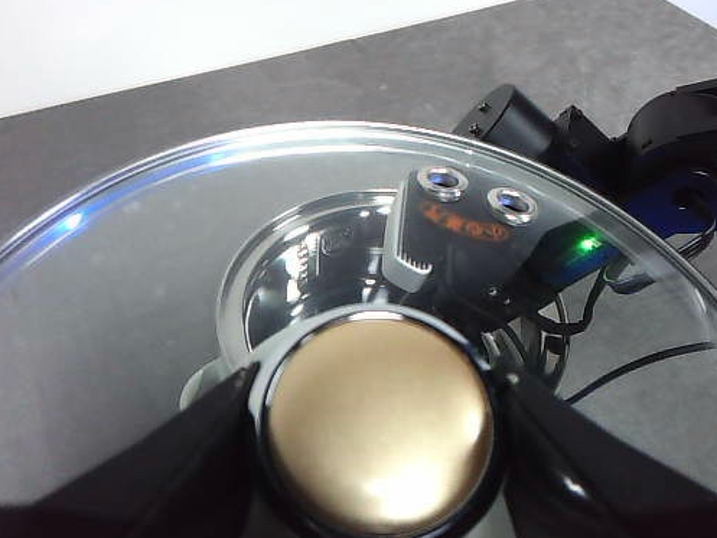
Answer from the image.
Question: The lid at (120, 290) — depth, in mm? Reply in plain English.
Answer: The lid at (120, 290) has a depth from the camera of 192 millimeters.

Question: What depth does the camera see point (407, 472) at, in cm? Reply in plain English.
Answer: The estimated depth of point (407, 472) from the camera is 10 centimeters.

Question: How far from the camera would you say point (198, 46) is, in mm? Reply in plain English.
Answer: From the viewpoint of this photo, point (198, 46) is 862 millimeters away.

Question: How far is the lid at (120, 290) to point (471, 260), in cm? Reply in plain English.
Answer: Point (471, 260) lies at a distance from the lid at (120, 290) of about 11 centimeters.

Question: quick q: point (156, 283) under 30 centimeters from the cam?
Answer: yes

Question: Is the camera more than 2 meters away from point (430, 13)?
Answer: no

